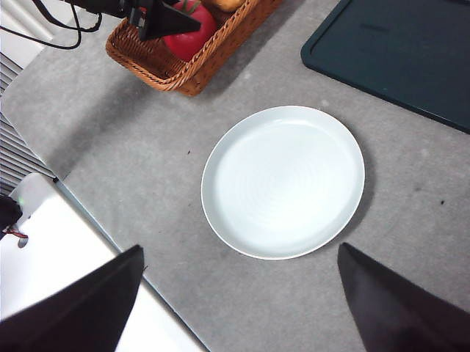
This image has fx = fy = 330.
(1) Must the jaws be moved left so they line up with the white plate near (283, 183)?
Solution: no
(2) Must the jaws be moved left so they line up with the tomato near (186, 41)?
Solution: yes
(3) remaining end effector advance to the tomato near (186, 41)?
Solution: 0.400 meters along the approach axis.
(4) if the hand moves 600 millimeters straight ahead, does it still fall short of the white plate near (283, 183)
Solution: no
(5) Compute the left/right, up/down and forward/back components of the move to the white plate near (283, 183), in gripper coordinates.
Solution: You'd move 0.048 meters right, 0.075 meters down and 0.246 meters forward.
